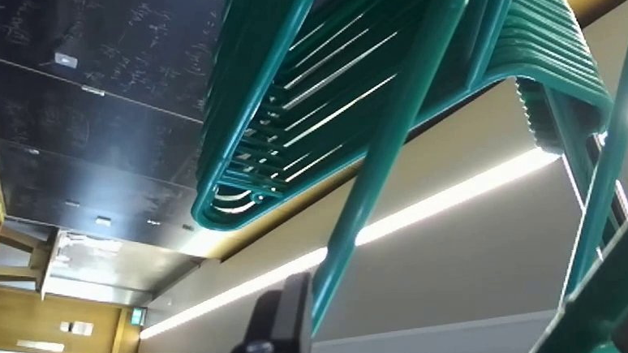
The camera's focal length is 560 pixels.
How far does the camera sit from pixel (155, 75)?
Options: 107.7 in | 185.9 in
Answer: 107.7 in
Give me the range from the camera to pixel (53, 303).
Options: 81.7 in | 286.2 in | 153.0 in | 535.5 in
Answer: 286.2 in
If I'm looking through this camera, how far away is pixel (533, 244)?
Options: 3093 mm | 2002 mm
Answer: 2002 mm
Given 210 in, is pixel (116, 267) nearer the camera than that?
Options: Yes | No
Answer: No
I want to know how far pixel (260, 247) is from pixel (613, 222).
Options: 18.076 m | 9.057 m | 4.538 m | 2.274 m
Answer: 4.538 m
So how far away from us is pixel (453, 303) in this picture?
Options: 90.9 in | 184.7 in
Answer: 90.9 in
